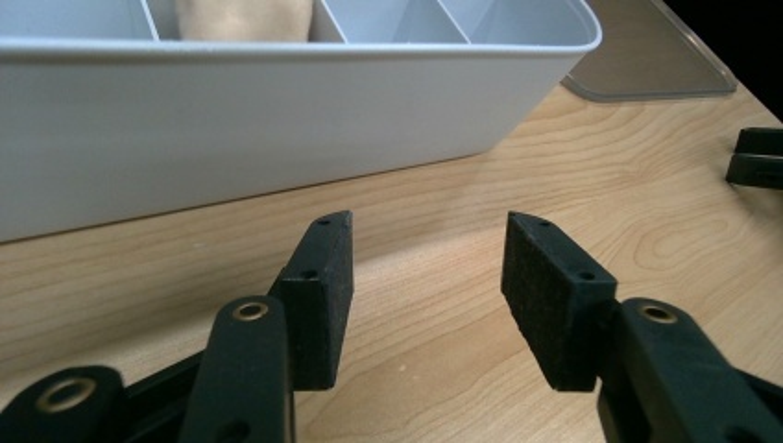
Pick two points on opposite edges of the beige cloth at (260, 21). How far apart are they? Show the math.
Physical size ≈ 4.4 cm
Opposite edges: (180, 21), (309, 21)
Size in the image = 309 − 180 = 129 px
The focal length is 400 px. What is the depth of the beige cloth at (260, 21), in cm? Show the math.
Depth = focal length × physical size / size in the image = 400 × 4.4 / 129 = 13.6 cm
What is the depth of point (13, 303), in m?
0.117
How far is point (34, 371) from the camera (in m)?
0.112
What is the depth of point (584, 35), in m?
0.185
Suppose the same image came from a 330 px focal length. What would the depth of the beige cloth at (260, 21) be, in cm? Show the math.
Depth = focal length × physical size / size in the image = 330 × 4.4 / 129 = 11.3 cm
